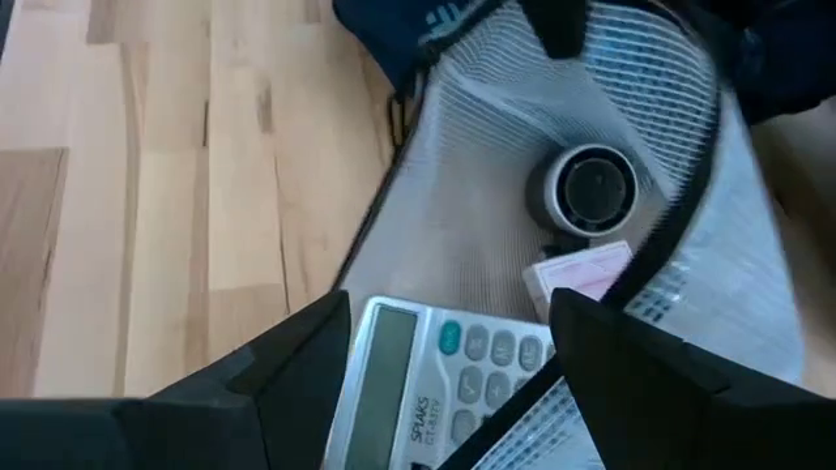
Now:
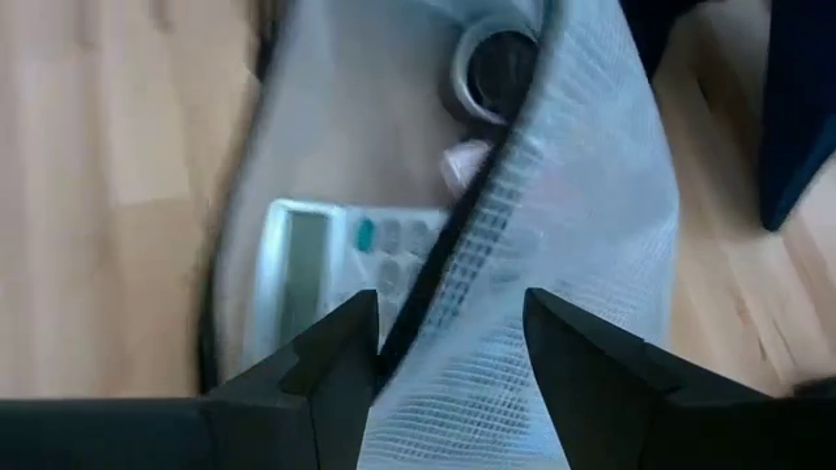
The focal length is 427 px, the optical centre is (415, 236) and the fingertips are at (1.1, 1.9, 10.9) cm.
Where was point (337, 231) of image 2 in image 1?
[421, 330]
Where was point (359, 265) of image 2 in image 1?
[441, 367]
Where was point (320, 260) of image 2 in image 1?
[410, 360]
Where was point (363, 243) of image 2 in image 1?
[448, 346]
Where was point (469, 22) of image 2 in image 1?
[567, 144]
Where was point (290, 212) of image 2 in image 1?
[381, 307]
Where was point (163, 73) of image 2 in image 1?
[263, 172]
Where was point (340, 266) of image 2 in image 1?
[420, 366]
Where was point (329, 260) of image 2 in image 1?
[412, 358]
